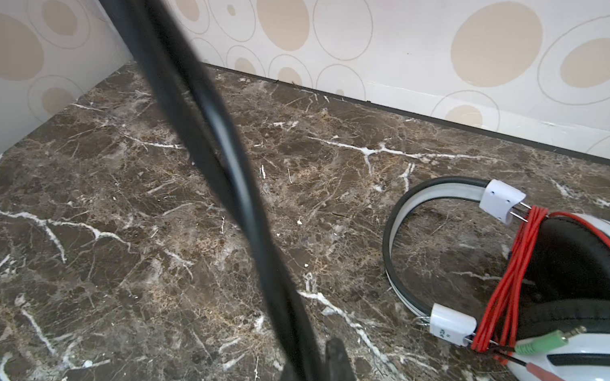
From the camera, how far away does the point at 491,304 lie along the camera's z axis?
0.216 m

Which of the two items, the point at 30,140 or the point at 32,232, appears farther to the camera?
the point at 30,140

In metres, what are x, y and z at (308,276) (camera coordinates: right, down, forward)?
(0.005, 0.094, 0.313)

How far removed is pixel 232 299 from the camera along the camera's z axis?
0.309 m

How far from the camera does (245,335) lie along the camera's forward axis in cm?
28.6

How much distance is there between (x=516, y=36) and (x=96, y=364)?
1.985 feet

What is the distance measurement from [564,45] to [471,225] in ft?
0.767

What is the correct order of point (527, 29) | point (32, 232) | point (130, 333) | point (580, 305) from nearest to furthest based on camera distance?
point (580, 305) < point (130, 333) < point (527, 29) < point (32, 232)

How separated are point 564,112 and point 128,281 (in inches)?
24.24

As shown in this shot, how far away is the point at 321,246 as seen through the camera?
0.332 metres

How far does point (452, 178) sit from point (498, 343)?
161 mm

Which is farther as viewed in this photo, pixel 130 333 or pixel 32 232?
pixel 32 232

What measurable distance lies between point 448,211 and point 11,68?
0.805m

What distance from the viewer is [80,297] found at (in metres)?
0.336

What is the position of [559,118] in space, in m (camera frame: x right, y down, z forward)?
(0.365, -0.096, 0.373)

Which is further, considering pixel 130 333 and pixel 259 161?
pixel 259 161

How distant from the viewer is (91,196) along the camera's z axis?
16.92 inches

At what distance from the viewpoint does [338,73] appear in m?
0.504

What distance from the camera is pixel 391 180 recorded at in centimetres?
37.5

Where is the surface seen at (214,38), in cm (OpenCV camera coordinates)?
(-18.8, -29.9, 59.2)

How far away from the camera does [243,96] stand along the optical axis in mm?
529

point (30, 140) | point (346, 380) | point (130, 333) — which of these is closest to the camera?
point (346, 380)

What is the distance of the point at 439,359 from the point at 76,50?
33.57 inches
